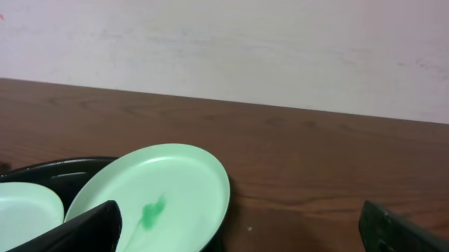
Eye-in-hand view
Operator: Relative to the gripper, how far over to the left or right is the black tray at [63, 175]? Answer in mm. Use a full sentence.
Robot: Centering the tool tip on the black tray at [63, 175] calls for a sideways translation of 246 mm left.
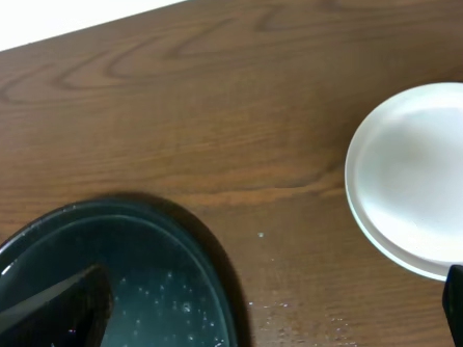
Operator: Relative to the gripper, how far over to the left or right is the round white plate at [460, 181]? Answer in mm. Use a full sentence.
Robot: Centering the tool tip on the round white plate at [460, 181] calls for a sideways translation of 177 mm right.
